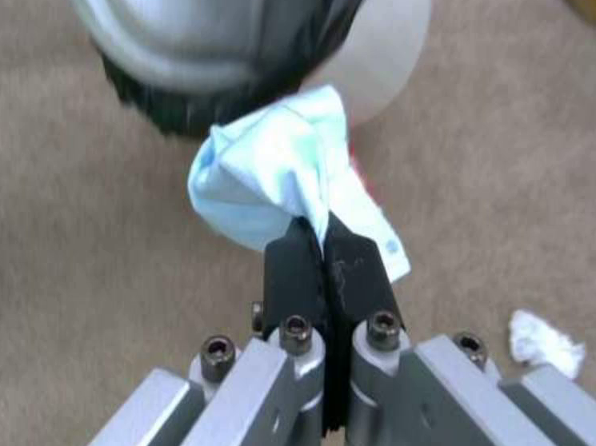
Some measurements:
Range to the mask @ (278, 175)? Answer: ~0.130 meters.
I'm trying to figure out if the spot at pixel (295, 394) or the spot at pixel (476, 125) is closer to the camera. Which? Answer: The spot at pixel (295, 394).
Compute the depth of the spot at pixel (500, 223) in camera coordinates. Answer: ~0.554 meters.
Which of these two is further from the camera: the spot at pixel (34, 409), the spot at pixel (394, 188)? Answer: The spot at pixel (394, 188).
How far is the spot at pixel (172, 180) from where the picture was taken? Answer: ~0.461 meters.
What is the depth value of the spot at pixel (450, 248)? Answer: ~0.519 meters.
